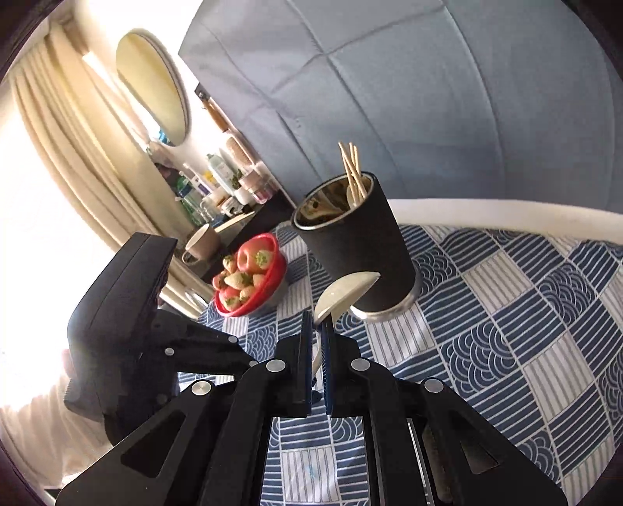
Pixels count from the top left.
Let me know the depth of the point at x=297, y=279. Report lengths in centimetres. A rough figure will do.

47 centimetres

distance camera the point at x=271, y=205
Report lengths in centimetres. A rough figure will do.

70 centimetres

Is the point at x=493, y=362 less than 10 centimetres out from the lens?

nope

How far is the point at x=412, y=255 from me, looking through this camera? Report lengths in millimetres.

348 millimetres

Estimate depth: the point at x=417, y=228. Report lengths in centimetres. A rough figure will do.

38 centimetres

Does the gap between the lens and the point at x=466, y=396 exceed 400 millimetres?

nope

